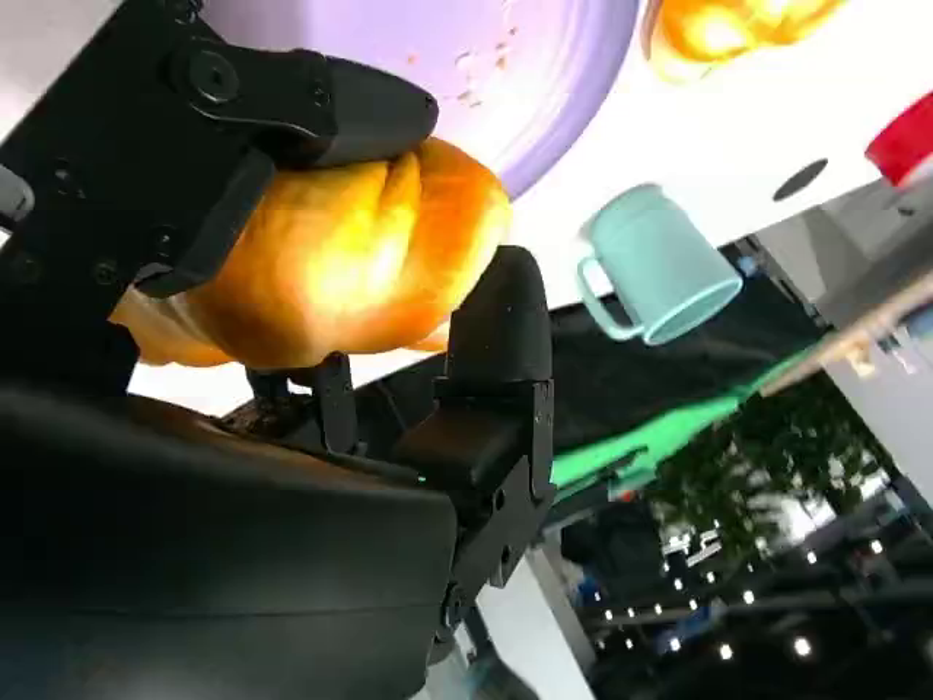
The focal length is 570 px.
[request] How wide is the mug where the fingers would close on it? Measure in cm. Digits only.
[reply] 9.4
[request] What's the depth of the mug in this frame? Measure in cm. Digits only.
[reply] 38.7
